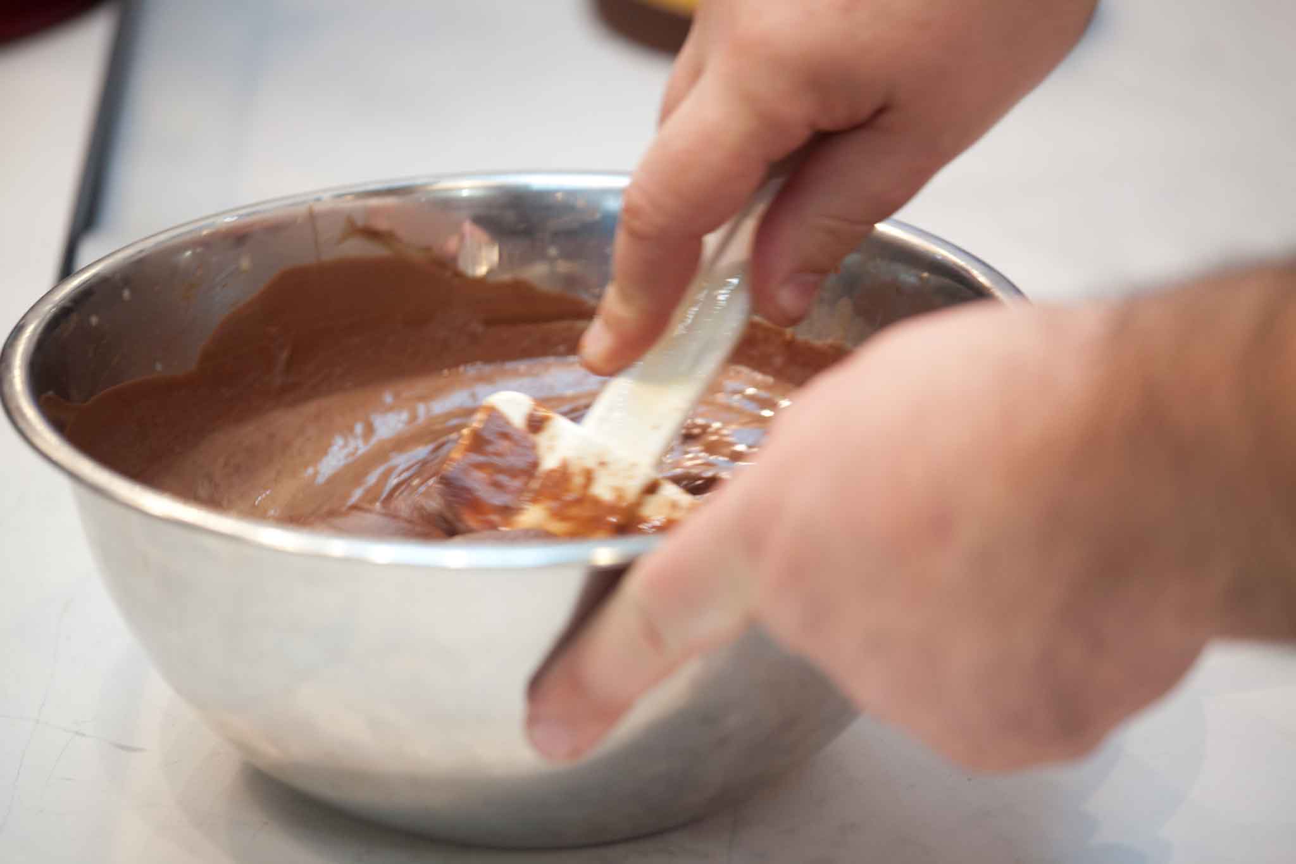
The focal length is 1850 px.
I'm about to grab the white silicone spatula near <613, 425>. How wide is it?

Looks like 2.3 in.

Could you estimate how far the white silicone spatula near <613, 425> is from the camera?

Depth: 20.4 in.

